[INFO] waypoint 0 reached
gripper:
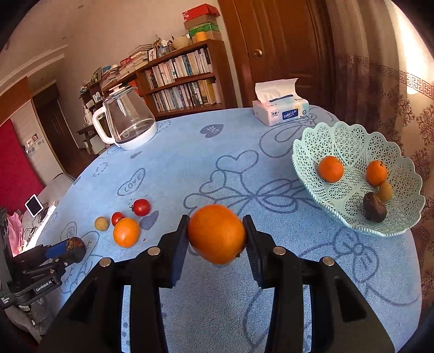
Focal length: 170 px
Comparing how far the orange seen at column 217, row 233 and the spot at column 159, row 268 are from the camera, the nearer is the spot at column 159, row 268.
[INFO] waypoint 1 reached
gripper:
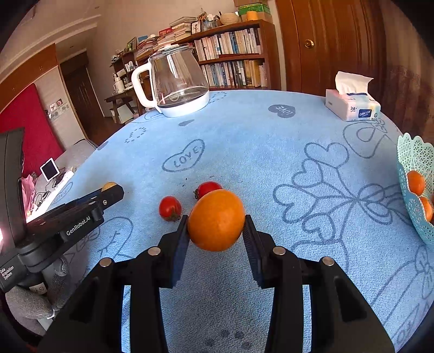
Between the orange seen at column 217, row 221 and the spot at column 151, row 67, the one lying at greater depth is the spot at column 151, row 67.
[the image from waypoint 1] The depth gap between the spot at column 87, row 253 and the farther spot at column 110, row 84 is 267.2 centimetres.
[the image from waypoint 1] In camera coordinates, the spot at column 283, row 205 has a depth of 16.6 centimetres.
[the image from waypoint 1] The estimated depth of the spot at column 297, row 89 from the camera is 106.5 centimetres.
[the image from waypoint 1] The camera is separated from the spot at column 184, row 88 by 37.4 centimetres.
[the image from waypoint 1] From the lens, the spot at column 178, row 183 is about 22.4 centimetres away.
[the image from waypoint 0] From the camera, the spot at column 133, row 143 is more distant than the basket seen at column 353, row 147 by 24.4 centimetres.
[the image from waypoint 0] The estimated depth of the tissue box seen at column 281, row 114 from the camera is 35.8 centimetres.
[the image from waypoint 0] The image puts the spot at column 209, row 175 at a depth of 28.8 centimetres.
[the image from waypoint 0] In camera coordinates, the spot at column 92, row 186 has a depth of 36.0 centimetres.
